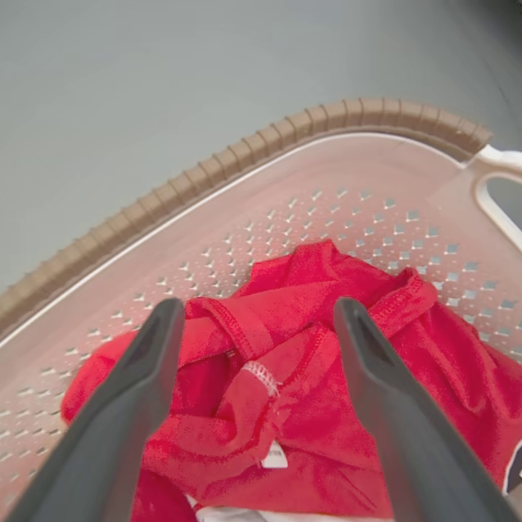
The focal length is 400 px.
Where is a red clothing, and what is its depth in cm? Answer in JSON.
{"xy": [260, 383], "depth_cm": 19.5}
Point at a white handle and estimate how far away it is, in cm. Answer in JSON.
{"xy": [519, 166], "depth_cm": 15.1}
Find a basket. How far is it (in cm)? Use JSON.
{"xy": [366, 173], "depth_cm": 19.3}
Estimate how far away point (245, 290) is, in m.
0.252
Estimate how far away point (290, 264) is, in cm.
25.1
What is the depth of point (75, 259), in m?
0.149
